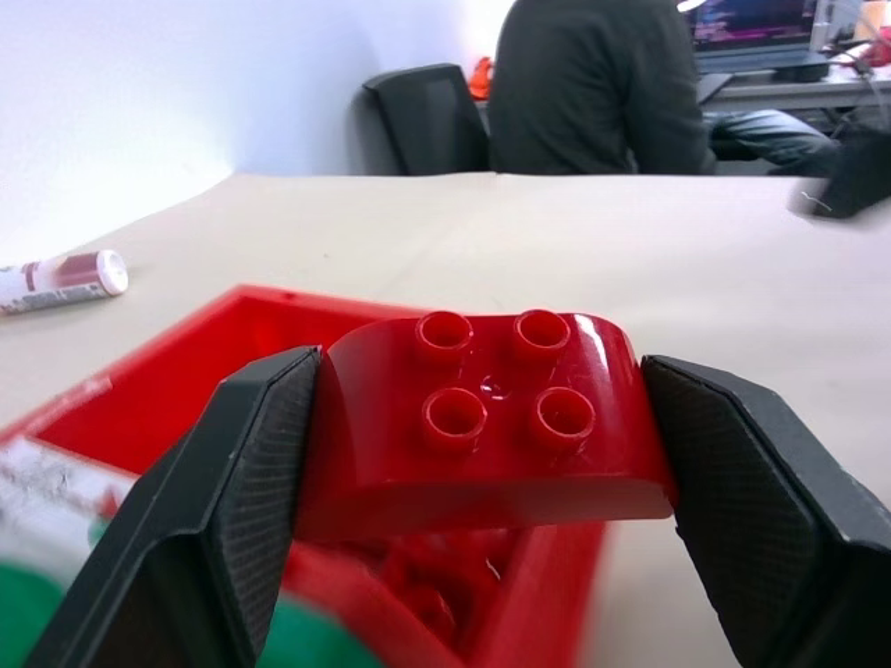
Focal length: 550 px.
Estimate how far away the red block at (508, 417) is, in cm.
8.9
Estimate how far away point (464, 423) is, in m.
0.08
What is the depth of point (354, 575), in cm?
10.6
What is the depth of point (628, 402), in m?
0.09
